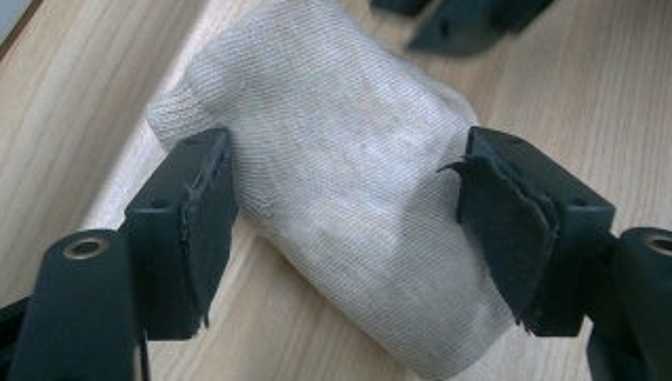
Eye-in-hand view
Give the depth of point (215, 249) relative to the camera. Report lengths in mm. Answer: approximately 86 mm
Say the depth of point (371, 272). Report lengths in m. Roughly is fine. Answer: approximately 0.10 m
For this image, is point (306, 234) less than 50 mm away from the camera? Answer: no
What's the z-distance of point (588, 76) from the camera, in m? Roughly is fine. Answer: approximately 0.15 m
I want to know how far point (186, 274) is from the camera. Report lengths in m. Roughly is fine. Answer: approximately 0.07 m
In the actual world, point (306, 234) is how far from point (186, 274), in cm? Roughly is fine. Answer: approximately 3 cm
